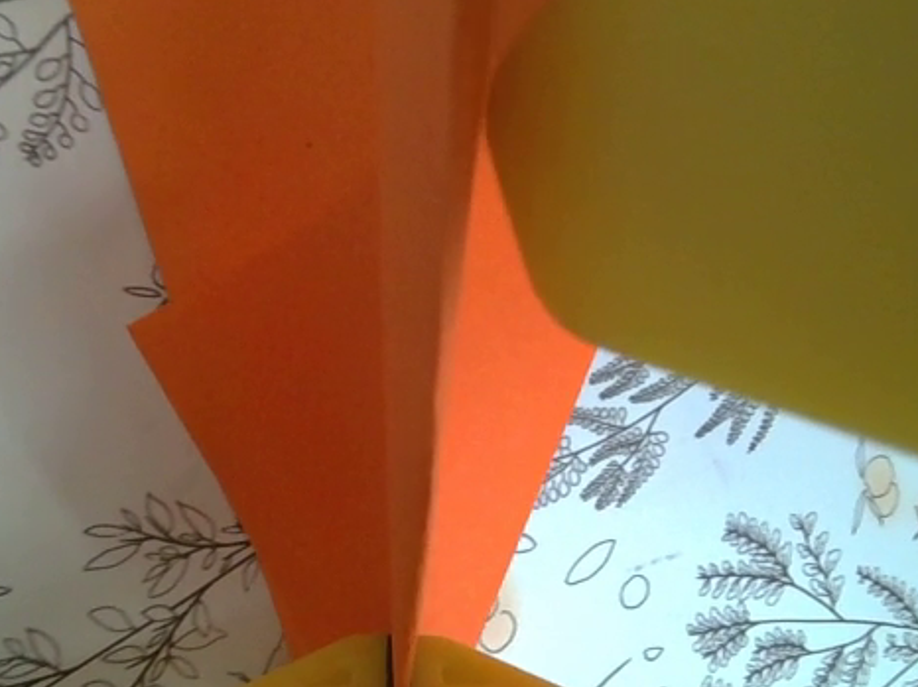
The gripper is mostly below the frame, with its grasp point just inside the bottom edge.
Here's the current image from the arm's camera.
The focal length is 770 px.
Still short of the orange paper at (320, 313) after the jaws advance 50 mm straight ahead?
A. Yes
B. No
B
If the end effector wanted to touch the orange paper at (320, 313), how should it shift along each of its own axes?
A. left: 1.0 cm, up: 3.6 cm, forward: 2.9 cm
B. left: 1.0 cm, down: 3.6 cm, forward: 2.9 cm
A
